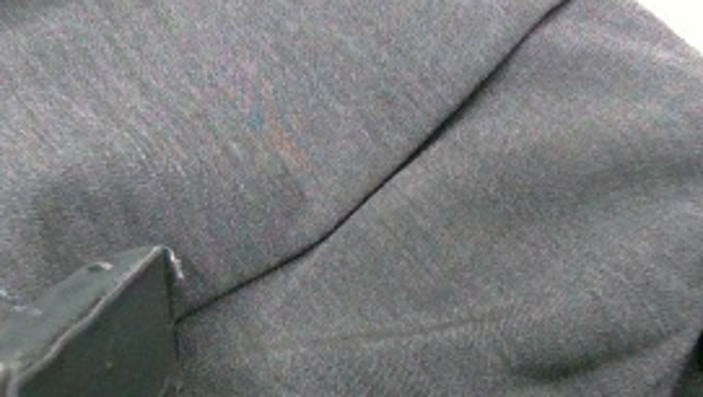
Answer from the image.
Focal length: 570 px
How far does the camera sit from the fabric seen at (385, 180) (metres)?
Around 0.106m

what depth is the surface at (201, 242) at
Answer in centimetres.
Around 10.0cm

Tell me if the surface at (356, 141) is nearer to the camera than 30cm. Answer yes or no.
Yes

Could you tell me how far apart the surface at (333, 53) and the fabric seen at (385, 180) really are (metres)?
Around 0.034m

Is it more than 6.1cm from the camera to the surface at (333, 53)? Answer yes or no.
Yes

